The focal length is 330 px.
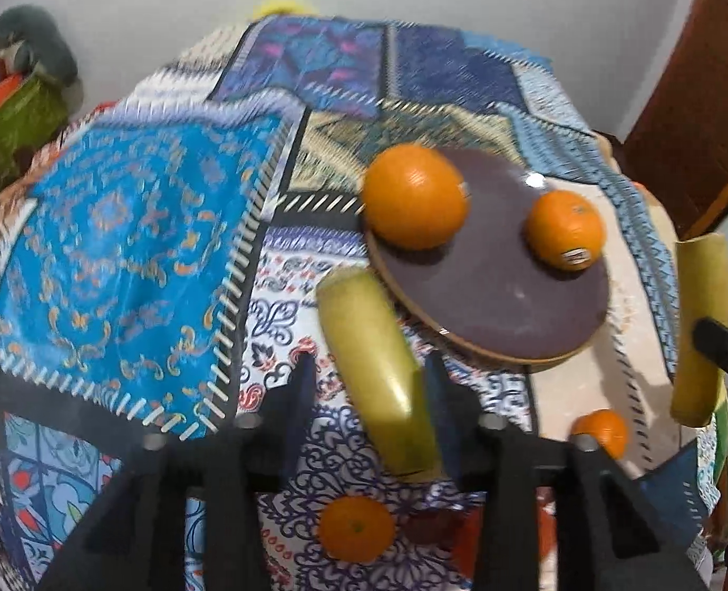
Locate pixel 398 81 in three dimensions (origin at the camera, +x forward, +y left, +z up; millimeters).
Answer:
(348, -43, 272)

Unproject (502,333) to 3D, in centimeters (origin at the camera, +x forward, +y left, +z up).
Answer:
(18.2, -8.3, -2.3)

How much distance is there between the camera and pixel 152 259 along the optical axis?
174mm

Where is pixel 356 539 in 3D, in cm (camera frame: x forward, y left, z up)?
(10.9, 0.4, -10.4)

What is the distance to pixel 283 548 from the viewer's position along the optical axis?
11.7 cm

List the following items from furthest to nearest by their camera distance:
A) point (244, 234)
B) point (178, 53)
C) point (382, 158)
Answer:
point (178, 53) > point (244, 234) > point (382, 158)

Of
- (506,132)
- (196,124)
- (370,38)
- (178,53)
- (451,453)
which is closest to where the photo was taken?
(451,453)

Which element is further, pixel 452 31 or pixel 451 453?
pixel 452 31

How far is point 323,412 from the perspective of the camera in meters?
0.158

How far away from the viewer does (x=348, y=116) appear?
0.292 metres

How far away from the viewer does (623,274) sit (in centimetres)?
23.0

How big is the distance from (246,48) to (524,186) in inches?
14.41

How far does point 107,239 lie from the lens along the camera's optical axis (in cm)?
16.6

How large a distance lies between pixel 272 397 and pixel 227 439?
2.1cm

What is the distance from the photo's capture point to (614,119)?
1.410m

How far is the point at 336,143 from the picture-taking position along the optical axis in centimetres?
26.5

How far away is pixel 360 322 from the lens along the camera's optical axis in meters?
0.154

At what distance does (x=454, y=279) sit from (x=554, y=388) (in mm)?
98

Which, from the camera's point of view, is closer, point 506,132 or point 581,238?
point 581,238

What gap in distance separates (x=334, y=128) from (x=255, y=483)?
0.292m

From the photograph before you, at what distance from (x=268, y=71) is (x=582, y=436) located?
388mm

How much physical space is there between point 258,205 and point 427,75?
316 millimetres

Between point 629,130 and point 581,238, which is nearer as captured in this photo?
point 581,238
